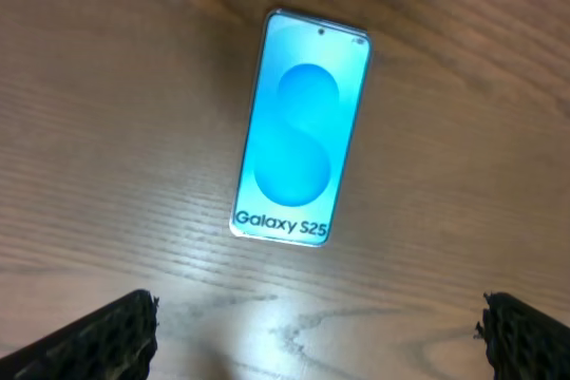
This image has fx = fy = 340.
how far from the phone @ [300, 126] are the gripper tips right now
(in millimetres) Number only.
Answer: 150
